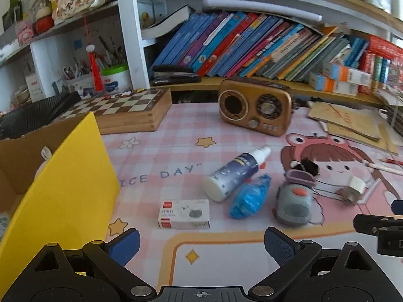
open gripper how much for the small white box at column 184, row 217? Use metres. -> ~0.031 metres
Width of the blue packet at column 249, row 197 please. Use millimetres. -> ~31 millimetres
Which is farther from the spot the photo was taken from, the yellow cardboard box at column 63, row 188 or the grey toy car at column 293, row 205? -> the grey toy car
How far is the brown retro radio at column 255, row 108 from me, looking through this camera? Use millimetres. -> ~335 millimetres
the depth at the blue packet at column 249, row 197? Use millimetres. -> ~210 millimetres
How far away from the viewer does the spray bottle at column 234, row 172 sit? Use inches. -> ~9.4 inches
